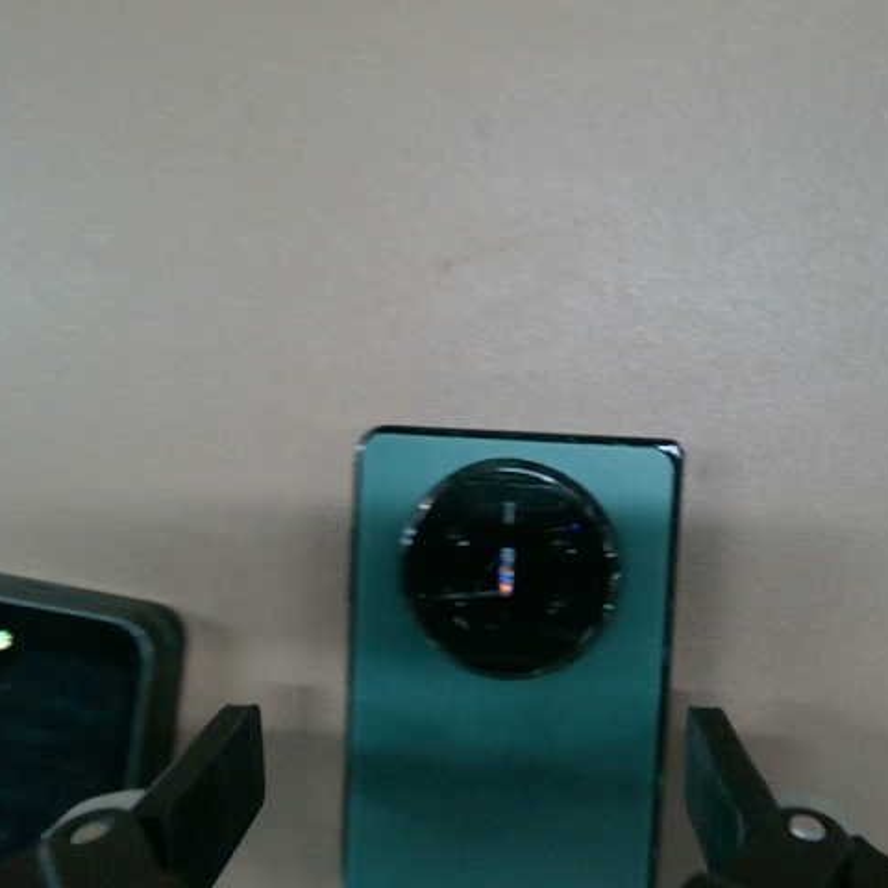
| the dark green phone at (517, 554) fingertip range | 4 cm |
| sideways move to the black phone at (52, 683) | Left 10 cm |
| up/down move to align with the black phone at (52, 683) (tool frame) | Up 1 cm |
